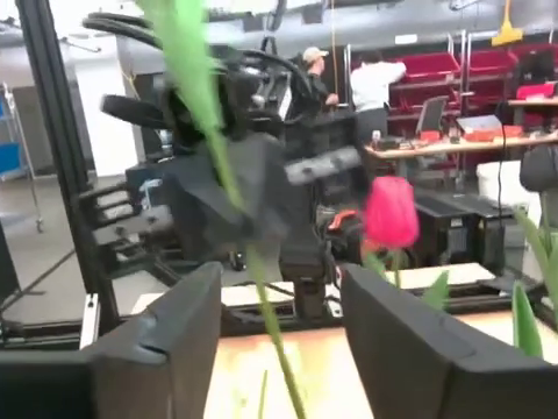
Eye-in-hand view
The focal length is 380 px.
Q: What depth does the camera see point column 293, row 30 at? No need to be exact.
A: 448 centimetres
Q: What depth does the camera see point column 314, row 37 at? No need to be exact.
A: 447 centimetres
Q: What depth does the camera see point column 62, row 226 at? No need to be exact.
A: 429 centimetres
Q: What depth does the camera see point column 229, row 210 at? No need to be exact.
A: 18 centimetres
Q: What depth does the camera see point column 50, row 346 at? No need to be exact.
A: 63 centimetres
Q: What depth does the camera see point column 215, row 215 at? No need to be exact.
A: 18 centimetres
